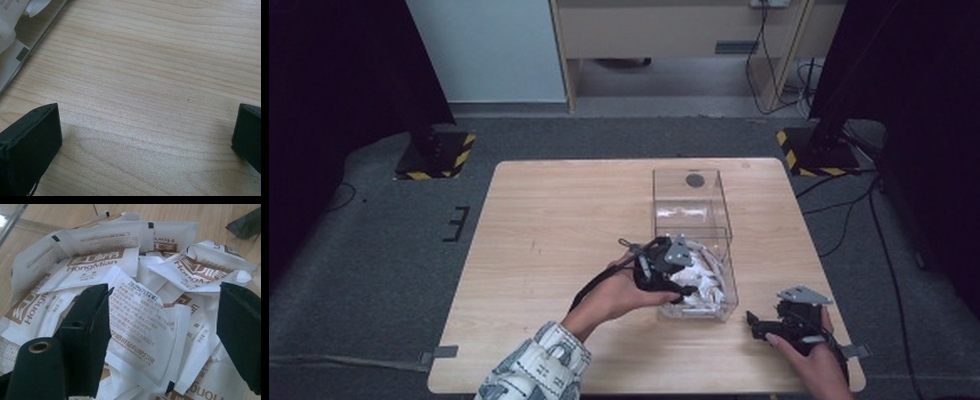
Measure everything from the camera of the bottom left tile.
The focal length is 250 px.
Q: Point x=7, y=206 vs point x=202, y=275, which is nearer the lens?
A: point x=202, y=275
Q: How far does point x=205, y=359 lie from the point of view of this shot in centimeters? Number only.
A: 13.4
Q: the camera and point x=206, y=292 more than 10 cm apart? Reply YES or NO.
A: YES.
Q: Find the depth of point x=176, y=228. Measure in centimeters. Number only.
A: 16.7
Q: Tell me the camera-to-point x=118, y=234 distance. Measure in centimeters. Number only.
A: 17.4
